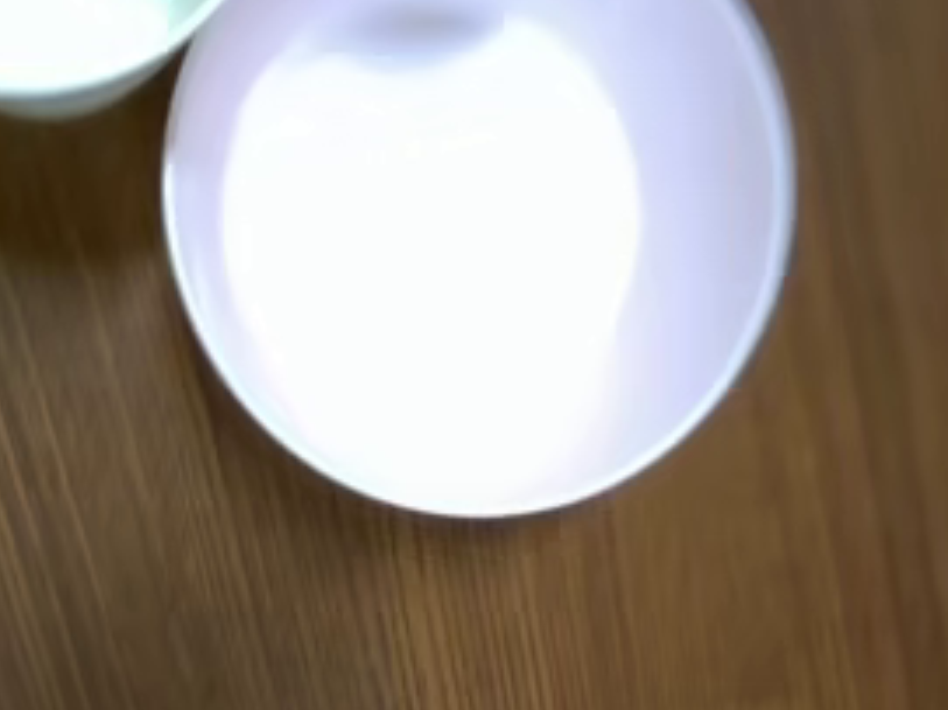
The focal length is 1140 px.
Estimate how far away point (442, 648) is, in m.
0.27
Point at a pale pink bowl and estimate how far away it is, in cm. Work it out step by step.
Location: (480, 148)
Opposite edges: (166, 185), (792, 185)
Size in the image = 792 - 166 = 626 px
True size ≈ 12.7 cm
Depth = focal length · true size / size in the image = 1140 · 12.7 / 626 = 23.1 cm
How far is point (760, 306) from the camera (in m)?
0.23
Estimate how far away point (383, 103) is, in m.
0.25
